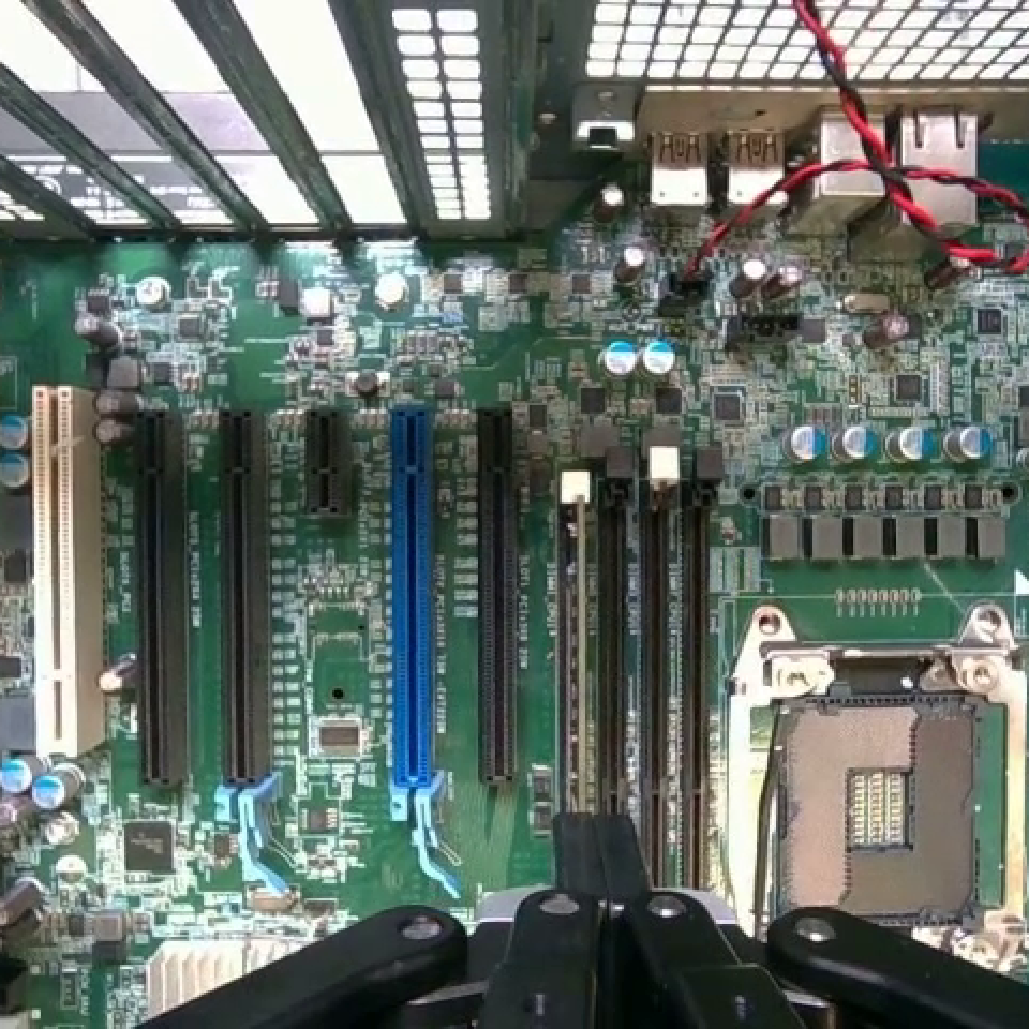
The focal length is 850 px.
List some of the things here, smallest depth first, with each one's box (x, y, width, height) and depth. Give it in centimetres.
1. white PCI slot: [32, 386, 75, 371], 19.2 cm
2. black PCIe slot: [219, 412, 53, 373], 19.9 cm
3. black RAM slot: [304, 407, 50, 110], 19.9 cm
4. black PCIe slot: [478, 409, 41, 376], 20.0 cm
5. blue and silver capacitor: [30, 763, 56, 47], 20.0 cm
6. blue PCIe slot: [390, 407, 45, 384], 20.1 cm
7. blue and silver capacitor: [780, 424, 45, 39], 20.3 cm
8. blue and silver capacitor: [830, 424, 47, 39], 20.3 cm
9. black PCIe slot: [135, 412, 54, 375], 20.4 cm
10. blue and silver capacitor: [885, 427, 45, 36], 20.4 cm
11. blue and silver capacitor: [943, 424, 50, 39], 20.4 cm
12. black PCIe slot: [680, 487, 32, 403], 20.7 cm
13. black PCIe slot: [639, 491, 32, 394], 20.8 cm

